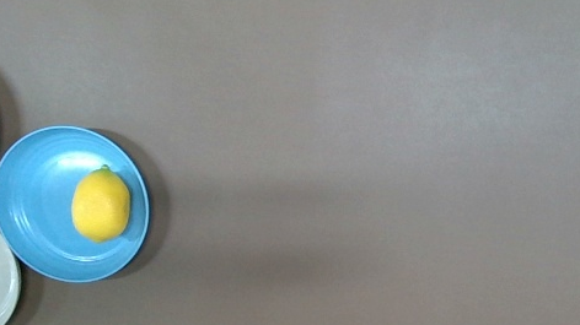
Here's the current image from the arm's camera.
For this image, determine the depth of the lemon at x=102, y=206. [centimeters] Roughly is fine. approx. 55cm
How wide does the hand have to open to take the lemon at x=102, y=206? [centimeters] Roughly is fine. approx. 7cm
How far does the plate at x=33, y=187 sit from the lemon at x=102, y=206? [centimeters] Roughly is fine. approx. 13cm
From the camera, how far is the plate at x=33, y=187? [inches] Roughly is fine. approx. 24in
